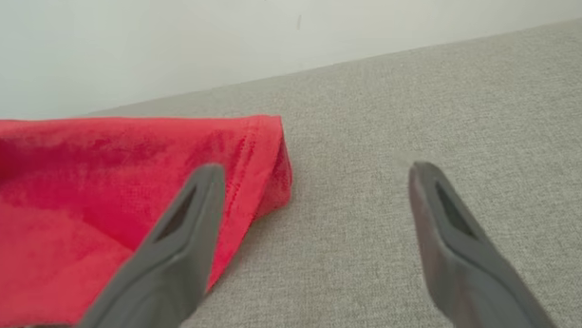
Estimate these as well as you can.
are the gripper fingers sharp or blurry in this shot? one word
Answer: blurry
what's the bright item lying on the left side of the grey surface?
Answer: It's a piece of red fabric, possibly a garment.
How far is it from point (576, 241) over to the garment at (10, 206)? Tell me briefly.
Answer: Estimated: 0.238 m.
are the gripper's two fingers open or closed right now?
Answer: open
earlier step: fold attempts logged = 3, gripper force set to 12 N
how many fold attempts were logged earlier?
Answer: 3 fold attempts were logged.
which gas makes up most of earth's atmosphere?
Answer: nitrogen
